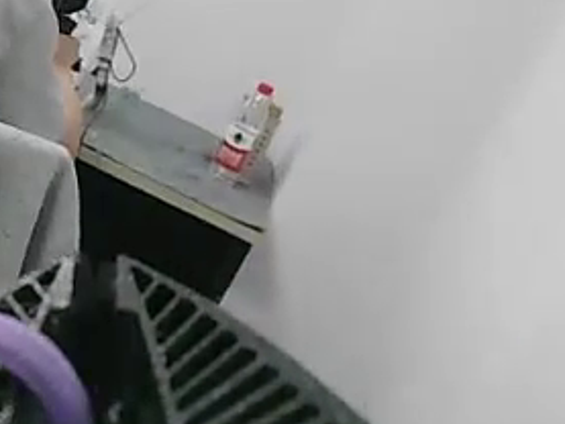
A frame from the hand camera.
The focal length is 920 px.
From where the camera stands, is pixel [496, 270] or pixel [111, 239] closer?
Answer: pixel [496, 270]
Depth-wise, pixel [421, 367] or pixel [276, 304]: which comes first?
Answer: pixel [421, 367]
camera to pixel [147, 170] distance pls
Report lengths in centimetres. Digits only.
Answer: 169
is pixel [425, 316] further away than 80 cm from cam
Return a boolean.
Answer: True
What is the depth value of pixel [529, 223]? Report lengths in centimetres. Digits only.
Answer: 144
Find the real distance, not the image one, between pixel [276, 304] and pixel [421, 367]. Report lengths in centimetres. Digits only.
Answer: 42
